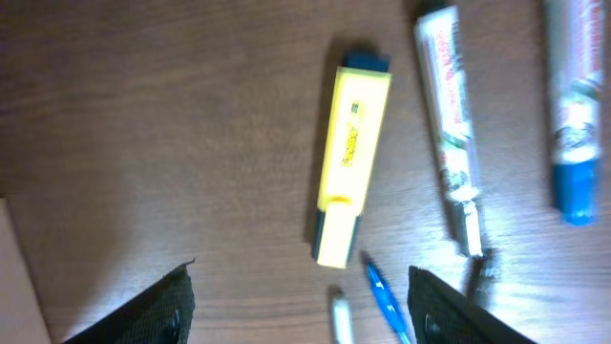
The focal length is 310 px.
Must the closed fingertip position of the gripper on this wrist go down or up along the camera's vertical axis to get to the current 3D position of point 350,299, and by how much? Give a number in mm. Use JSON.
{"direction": "down", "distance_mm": 52}

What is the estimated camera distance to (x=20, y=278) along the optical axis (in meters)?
0.210

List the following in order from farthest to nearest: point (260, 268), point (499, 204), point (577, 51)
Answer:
1. point (260, 268)
2. point (499, 204)
3. point (577, 51)

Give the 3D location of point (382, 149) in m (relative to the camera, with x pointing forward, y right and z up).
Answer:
(0.173, 0.044, 0.012)

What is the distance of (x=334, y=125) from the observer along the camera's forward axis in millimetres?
157

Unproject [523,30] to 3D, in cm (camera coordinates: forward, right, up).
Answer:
(14.9, 10.7, 6.9)

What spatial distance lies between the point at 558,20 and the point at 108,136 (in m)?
0.236

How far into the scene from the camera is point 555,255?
0.622 ft

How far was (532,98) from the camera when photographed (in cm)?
16.0

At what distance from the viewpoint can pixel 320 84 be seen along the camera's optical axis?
0.534 feet

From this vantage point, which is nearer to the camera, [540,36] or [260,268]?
[540,36]

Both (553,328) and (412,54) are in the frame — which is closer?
(412,54)

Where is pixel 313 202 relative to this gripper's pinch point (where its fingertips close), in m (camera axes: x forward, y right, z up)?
(0.091, 0.007, 0.016)

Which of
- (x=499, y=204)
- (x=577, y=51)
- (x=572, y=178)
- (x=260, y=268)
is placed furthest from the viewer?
(x=260, y=268)

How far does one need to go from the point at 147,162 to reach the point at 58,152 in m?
0.055

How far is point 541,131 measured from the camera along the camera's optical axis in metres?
0.165

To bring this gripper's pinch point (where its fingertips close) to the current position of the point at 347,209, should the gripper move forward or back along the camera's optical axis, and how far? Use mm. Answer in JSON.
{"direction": "forward", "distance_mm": 76}

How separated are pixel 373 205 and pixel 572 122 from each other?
0.105 metres

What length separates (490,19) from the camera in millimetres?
148

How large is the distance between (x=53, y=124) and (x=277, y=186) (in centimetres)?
13.5

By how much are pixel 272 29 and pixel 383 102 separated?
66 mm

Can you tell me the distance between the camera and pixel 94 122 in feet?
0.580

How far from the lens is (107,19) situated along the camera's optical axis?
0.517 ft

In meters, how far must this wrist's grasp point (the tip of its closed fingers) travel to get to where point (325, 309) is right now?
0.134

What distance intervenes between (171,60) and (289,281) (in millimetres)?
152

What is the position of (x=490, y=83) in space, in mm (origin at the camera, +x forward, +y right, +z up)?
(158, 96, 45)

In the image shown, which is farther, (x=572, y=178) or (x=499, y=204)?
(x=499, y=204)
